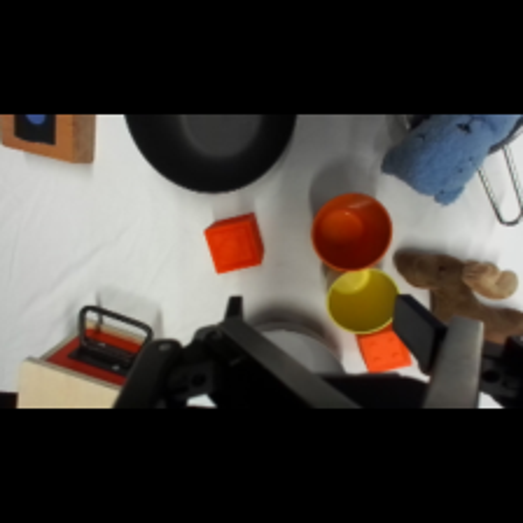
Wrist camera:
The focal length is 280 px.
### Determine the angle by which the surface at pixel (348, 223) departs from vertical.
86°

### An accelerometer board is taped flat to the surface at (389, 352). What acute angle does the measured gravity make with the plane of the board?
88°

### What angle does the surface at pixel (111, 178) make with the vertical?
90°

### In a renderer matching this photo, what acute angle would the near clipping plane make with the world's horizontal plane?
18°

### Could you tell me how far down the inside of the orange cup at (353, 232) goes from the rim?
3.1 inches

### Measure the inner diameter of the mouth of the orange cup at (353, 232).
2.9 inches

